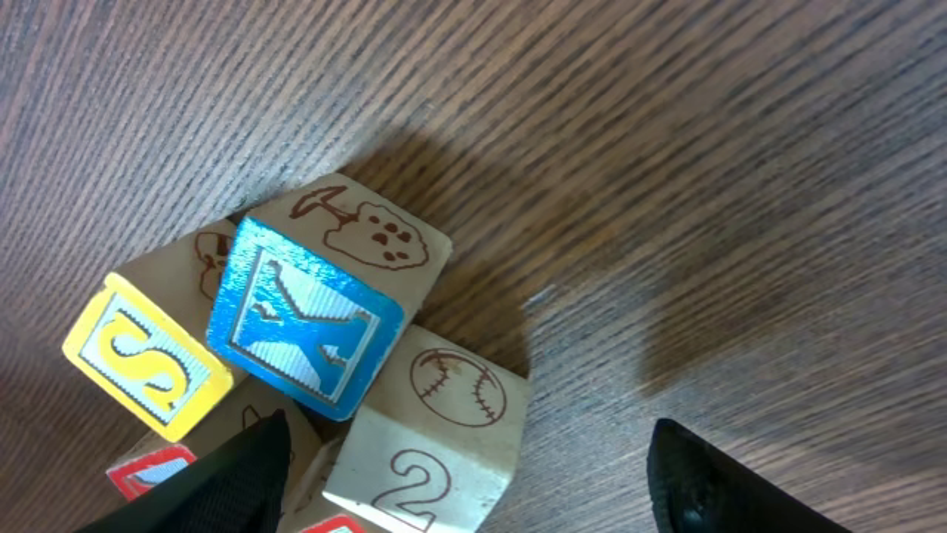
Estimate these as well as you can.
Q1. Splitting the photo into two halves along a vertical line through the gripper, is the cube near <133, 345> missing from the left or right part?
A1. Right.

Q2. If the cube near <133, 345> and the blue block near <304, 326> exchange spots in this image, where does the blue block near <304, 326> sit relative to the cube near <133, 345>, left or right?
A2. Left.

Q3. If the photo were rotated 180 degrees, would the circle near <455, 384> be to the right or left of the blue block near <304, 326>?
A3. Left.

